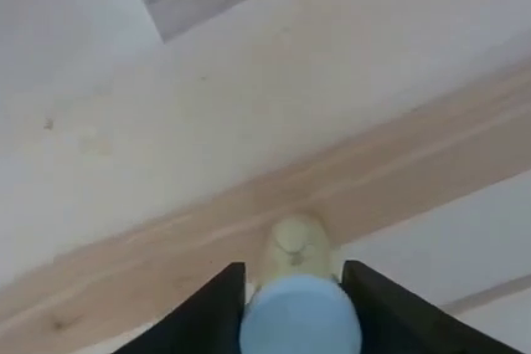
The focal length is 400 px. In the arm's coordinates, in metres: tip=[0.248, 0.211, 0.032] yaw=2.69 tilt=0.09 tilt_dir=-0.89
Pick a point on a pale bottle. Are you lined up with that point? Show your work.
Pale bottle: at (298, 321)
Spot straight below the gripper: (294, 279)
Offset right in the image ~ 0.001 m
Offset up in the image ~ 0.005 m (as if seen from straight overhead; perspective puts the point's pixel below the landing spot)
Image right, in the arm's axes = (cos(yaw), sin(yaw)) = (cos(2.69), sin(2.69)) = (-0.900, 0.436)
Image up, in the arm's axes = (-sin(yaw), cos(yaw)) = (-0.436, -0.900)
Move = offset right * image right + offset up * image up = 0.001 * (-0.900, 0.436) + 0.005 * (-0.436, -0.900) = (-0.003, -0.004) m
New position = tip + move = (0.248, 0.211) + (-0.003, -0.004) = (0.245, 0.207) m
Distance to move = sqrt((-0.003)**2 + (-0.004)**2) = 0.005 m
Lined up (within 0.02 m)? 0.005 < 0.02, so yes
